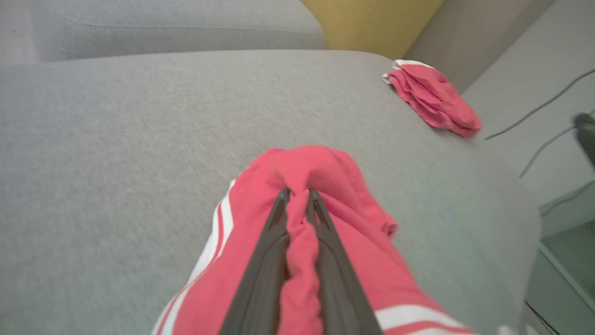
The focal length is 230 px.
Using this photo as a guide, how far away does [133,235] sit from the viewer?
0.435ft

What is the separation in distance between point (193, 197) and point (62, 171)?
81 millimetres

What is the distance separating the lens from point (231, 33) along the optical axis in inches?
17.03

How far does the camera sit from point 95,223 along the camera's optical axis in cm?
12.8

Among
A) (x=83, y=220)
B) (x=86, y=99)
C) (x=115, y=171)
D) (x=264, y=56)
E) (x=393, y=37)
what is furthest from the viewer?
(x=393, y=37)

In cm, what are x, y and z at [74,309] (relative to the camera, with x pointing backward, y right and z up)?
(-10.5, -11.0, -6.5)

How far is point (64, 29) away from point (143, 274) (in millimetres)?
378

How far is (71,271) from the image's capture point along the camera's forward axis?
4.44 inches

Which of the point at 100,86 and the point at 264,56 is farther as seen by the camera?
the point at 264,56

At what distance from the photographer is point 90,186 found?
138 millimetres

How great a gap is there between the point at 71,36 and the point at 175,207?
0.342m

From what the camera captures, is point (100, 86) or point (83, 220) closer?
point (83, 220)

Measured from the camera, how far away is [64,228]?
121 mm

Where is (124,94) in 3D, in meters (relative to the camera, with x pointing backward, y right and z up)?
(-0.190, -0.148, 0.072)

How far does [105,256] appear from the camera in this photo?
122mm

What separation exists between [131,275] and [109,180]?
0.212ft

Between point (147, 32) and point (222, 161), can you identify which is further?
point (147, 32)

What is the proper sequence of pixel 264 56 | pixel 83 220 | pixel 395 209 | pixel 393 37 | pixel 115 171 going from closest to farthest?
pixel 83 220 < pixel 115 171 < pixel 395 209 < pixel 264 56 < pixel 393 37

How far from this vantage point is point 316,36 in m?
0.572

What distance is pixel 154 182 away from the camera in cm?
15.5

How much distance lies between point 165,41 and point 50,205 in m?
0.349

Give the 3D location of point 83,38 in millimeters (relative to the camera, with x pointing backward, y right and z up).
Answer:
(-299, -299, 195)

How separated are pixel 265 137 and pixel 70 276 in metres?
0.165
